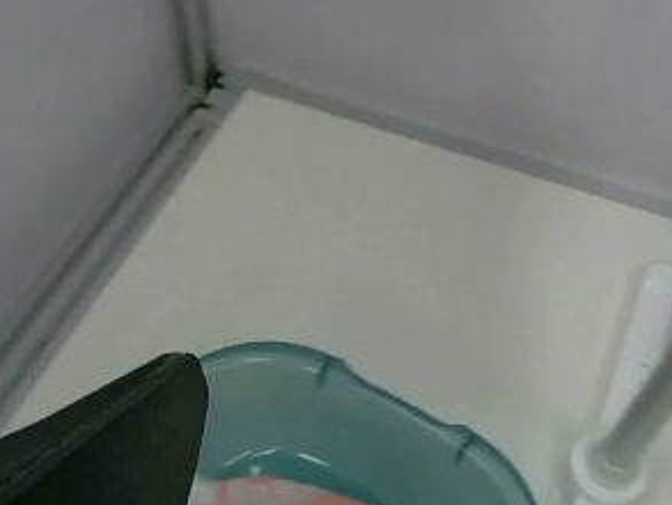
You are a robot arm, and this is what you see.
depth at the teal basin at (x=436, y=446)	530 mm.
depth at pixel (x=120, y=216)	764 mm.
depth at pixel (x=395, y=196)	758 mm.
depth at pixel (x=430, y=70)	771 mm.
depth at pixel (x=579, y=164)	776 mm.
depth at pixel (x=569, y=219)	742 mm.
